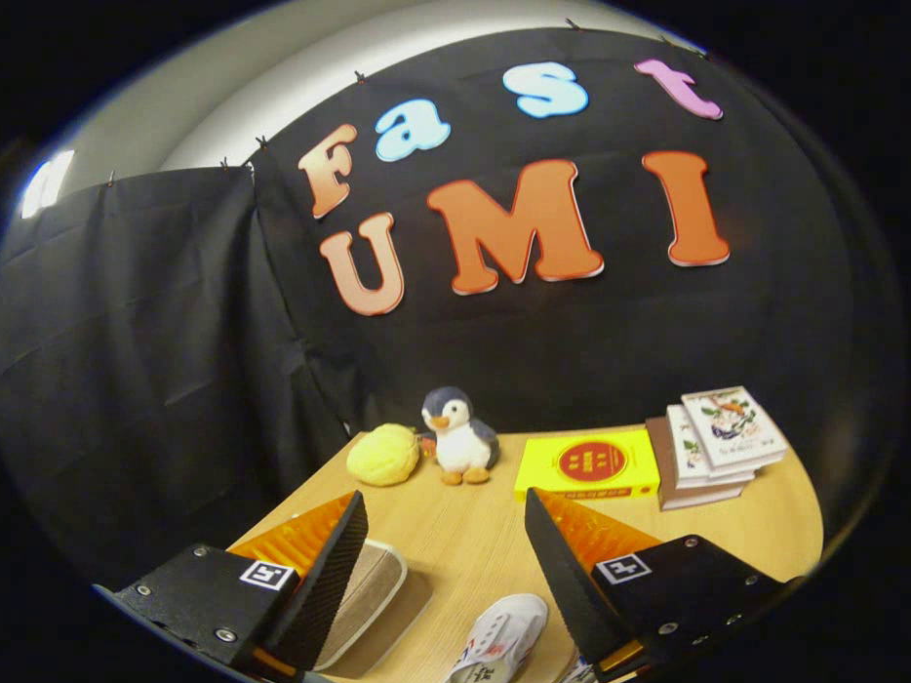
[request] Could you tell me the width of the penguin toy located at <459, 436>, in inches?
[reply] 4.5 inches
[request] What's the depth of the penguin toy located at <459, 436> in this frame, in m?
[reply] 0.626 metres
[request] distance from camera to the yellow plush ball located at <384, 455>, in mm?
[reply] 643 millimetres
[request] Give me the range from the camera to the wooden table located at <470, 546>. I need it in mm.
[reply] 443 millimetres
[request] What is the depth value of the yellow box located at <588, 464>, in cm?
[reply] 51.7 centimetres
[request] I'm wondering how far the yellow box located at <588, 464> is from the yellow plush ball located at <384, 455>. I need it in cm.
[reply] 40.8 centimetres
